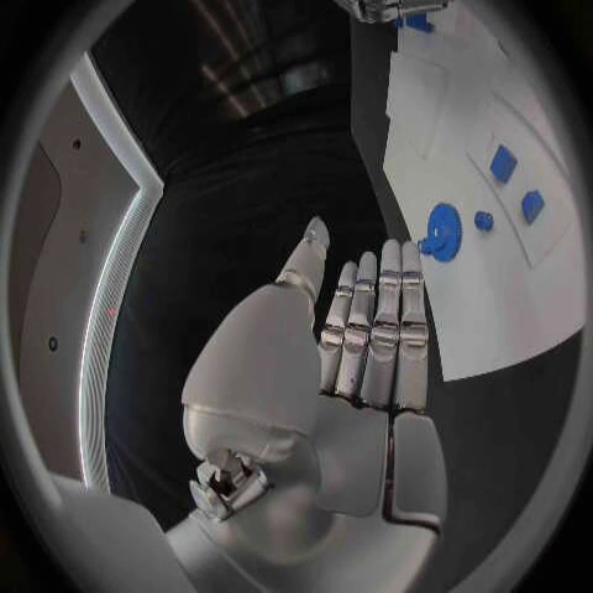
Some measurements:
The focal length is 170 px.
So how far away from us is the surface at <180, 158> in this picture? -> Seen from the camera, the surface at <180, 158> lies at a depth of 111.1cm.
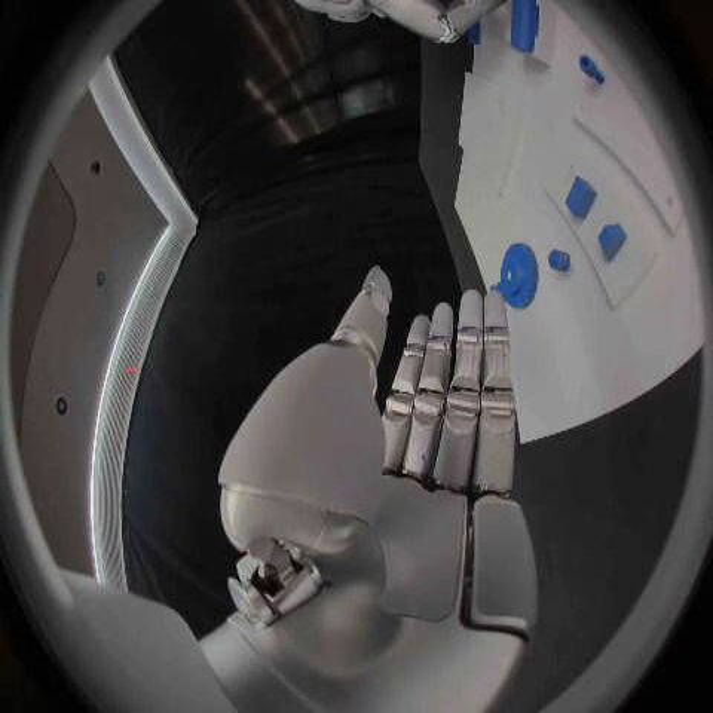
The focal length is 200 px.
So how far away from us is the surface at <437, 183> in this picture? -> Seen from the camera, the surface at <437, 183> lies at a depth of 47.5cm.
